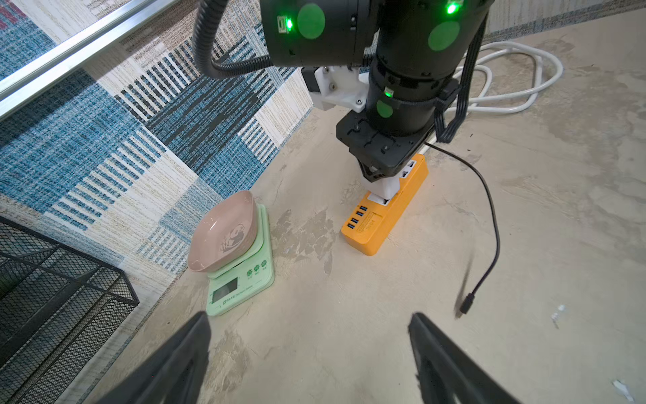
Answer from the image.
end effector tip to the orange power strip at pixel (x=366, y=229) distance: 219 millimetres
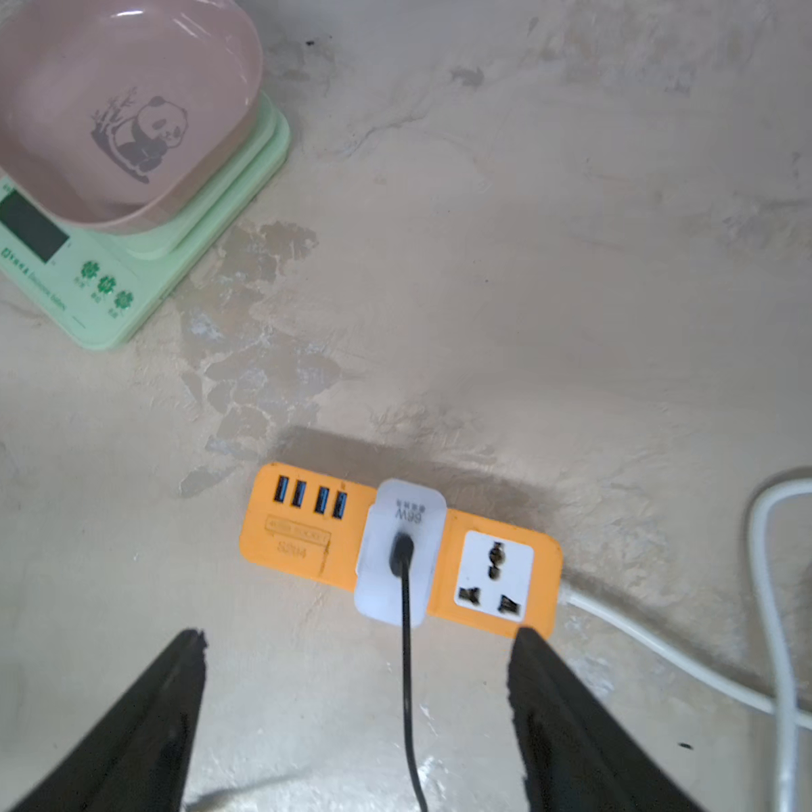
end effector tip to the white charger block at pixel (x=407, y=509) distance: 108 millimetres
